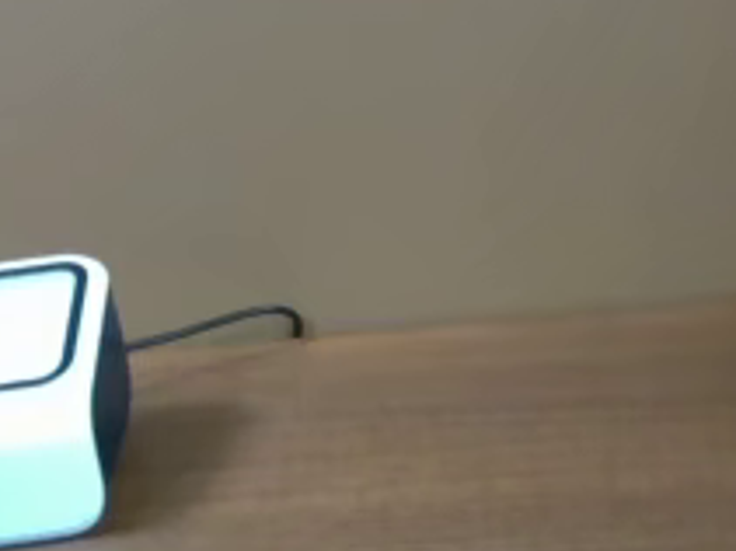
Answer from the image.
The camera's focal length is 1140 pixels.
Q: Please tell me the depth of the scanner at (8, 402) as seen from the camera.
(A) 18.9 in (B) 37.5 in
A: A
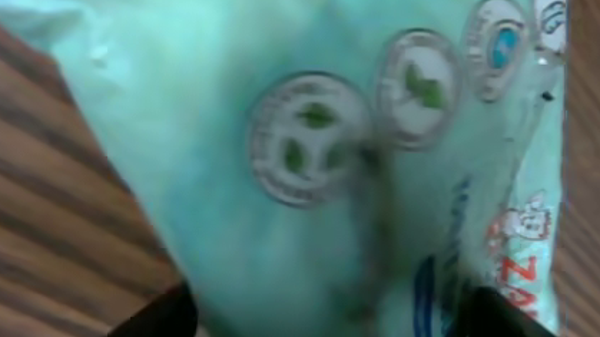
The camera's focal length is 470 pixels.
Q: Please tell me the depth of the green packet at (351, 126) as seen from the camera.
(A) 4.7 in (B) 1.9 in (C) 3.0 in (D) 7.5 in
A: C
